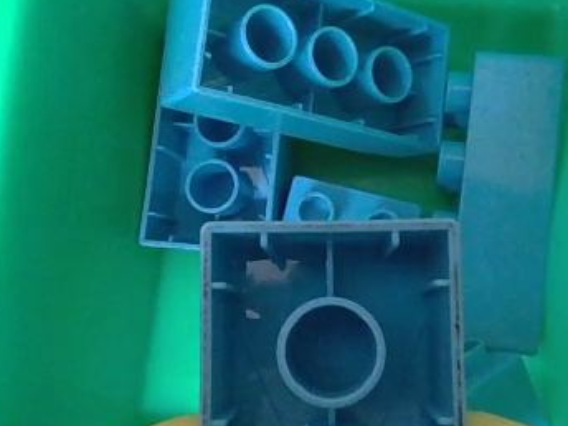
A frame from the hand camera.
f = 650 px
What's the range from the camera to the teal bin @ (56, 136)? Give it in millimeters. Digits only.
123

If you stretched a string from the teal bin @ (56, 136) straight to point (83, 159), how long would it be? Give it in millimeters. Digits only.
10

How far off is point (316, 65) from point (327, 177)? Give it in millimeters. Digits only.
38

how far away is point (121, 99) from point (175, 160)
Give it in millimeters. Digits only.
20

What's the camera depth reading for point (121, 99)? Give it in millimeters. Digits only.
143

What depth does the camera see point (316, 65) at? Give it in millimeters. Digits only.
138

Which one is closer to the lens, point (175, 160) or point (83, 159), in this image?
point (83, 159)

